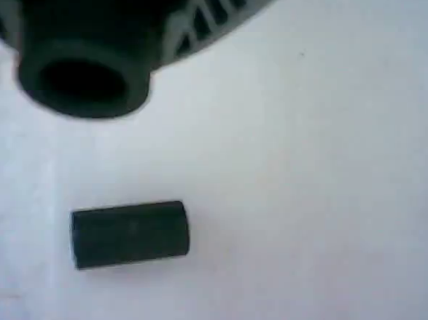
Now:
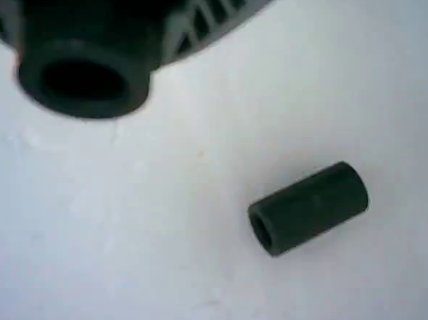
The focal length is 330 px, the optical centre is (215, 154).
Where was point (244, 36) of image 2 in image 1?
[338, 62]
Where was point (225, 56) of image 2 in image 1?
[314, 75]
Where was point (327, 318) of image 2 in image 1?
out of view
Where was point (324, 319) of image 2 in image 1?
out of view
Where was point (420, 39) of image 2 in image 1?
out of view
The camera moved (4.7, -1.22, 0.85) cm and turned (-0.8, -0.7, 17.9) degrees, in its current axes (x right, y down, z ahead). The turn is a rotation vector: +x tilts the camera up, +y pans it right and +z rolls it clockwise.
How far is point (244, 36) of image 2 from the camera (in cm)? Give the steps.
Same point in image 1: (338, 62)
Lens distortion: small
Without the rotation = (338, 62) rotated by (0.8, 0.7, -17.9) degrees = (308, 22)
Parallax in x = 308 - 244 = 64 px
Pixels from centre = 308 - 215 = 93 px
Depth = (focal length * move right - pixels from centre * move ahead) / parallax = (330 * 4.7 - 93 * 0.85) / 64 = (1551 - 79.05) / 64 = 1471.95 / 64 = 23.0 cm
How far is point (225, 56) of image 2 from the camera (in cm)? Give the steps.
Same point in image 1: (314, 75)
Lens distortion: small
Without the rotation = (314, 75) rotated by (0.8, 0.7, -17.9) degrees = (289, 42)
Parallax in x = 289 - 225 = 64 px
Pixels from centre = 289 - 215 = 74 px
Depth = (focal length * move right - pixels from centre * move ahead) / parallax = (330 * 4.7 - 74 * 0.85) / 64 = (1551 - 62.9) / 64 = 1488.1 / 64 = 23.3 cm
